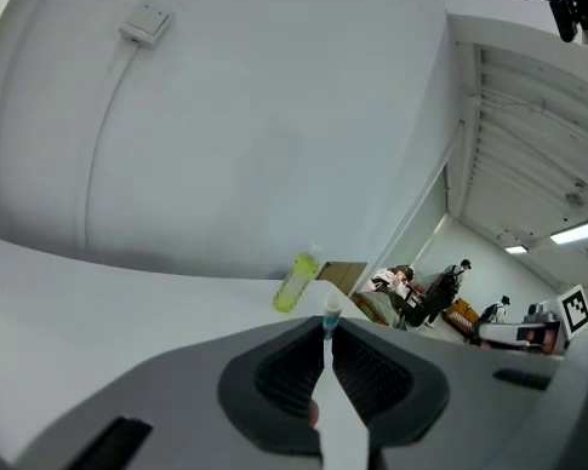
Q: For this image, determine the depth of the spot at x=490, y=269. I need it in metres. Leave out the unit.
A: 3.3
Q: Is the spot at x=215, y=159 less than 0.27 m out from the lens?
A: no
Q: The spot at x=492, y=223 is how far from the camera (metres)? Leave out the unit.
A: 2.8
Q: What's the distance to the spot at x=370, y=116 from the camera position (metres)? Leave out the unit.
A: 0.6
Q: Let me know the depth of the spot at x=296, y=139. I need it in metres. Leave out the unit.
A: 0.5
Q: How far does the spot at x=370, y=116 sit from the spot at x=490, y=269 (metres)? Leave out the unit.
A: 5.9
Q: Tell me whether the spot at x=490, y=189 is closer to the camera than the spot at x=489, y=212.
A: yes
